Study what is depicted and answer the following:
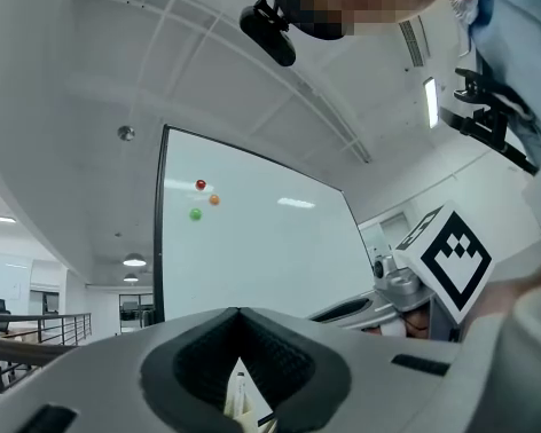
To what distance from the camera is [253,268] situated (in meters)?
0.46

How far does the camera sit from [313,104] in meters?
2.42

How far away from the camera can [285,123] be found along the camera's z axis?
9.008 feet

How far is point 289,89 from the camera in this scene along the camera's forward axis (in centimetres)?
224.0

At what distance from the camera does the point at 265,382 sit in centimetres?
7.3

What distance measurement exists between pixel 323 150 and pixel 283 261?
11.586 ft

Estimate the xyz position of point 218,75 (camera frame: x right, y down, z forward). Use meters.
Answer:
(-0.581, -1.803, 1.780)

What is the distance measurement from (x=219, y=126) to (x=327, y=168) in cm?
271.2

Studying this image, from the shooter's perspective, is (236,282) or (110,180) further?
(110,180)

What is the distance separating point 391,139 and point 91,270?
28.002 feet

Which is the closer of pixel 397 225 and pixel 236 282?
pixel 236 282

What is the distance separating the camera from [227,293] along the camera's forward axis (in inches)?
14.66

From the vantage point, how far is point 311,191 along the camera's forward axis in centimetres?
92.5

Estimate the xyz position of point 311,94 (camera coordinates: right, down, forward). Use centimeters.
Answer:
(63.9, -176.0, 225.7)

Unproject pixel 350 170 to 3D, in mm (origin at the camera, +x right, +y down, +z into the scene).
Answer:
(2043, -1180, 4293)

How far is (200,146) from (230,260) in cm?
40.4

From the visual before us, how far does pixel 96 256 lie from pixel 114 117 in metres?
4.00

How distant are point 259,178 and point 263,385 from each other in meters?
0.65

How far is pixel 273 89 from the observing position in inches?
85.79

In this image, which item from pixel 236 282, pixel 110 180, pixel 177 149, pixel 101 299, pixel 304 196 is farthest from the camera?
pixel 101 299

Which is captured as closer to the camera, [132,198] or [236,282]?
[236,282]

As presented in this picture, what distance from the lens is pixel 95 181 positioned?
2.12 m

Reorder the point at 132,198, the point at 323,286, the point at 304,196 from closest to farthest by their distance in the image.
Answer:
the point at 323,286 → the point at 304,196 → the point at 132,198
